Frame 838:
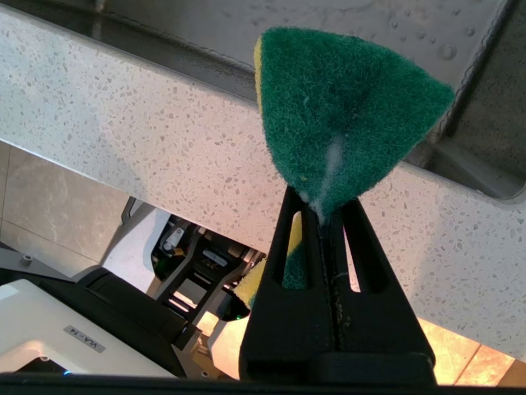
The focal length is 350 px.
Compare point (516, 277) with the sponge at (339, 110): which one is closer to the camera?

That would be the sponge at (339, 110).

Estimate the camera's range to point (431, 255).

About 0.246 metres from the camera.

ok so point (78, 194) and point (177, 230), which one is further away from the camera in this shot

Point (78, 194) is more distant.

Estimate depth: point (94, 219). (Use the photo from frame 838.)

Looks like 1.397 metres.

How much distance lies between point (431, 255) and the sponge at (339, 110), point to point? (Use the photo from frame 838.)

roughly 0.190 metres

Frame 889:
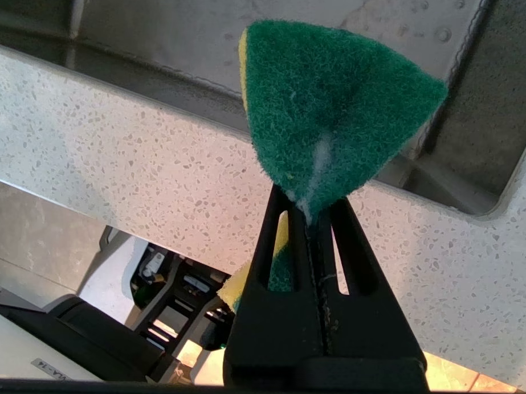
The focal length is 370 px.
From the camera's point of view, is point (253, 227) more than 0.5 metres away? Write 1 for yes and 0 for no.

0

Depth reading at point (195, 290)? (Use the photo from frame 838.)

Roughly 0.974 metres.

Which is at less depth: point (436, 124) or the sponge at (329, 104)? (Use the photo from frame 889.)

The closer one is the sponge at (329, 104).

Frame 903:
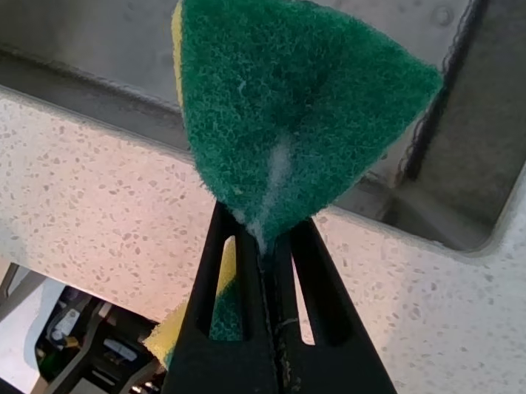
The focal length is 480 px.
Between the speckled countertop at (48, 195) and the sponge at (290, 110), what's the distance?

Just about 0.227 metres.

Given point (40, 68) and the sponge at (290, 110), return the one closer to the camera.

The sponge at (290, 110) is nearer the lens.

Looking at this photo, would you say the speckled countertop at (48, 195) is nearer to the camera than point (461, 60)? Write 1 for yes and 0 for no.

1

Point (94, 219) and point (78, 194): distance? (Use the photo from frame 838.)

Roughly 0.112 metres.

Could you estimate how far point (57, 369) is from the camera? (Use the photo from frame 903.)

Roughly 0.998 metres.

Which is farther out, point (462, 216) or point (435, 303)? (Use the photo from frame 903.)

Point (462, 216) sits farther back.

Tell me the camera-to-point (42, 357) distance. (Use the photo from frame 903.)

Estimated at 0.987 metres.

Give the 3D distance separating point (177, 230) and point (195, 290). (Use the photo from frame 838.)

Looks like 0.188 metres.

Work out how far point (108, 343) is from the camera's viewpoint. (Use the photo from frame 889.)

About 0.419 metres.

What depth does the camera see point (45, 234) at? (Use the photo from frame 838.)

It's 1.474 metres away.

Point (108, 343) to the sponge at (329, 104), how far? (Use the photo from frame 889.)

Looks like 0.420 metres.

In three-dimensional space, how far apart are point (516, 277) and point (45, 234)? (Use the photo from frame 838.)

Best guess: 1.629 metres.

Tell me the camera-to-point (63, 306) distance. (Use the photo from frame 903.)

0.993 metres from the camera.

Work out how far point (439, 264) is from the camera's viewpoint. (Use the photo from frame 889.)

Close to 0.248 metres.

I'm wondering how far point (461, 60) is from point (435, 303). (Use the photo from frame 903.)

I get 0.251 metres.

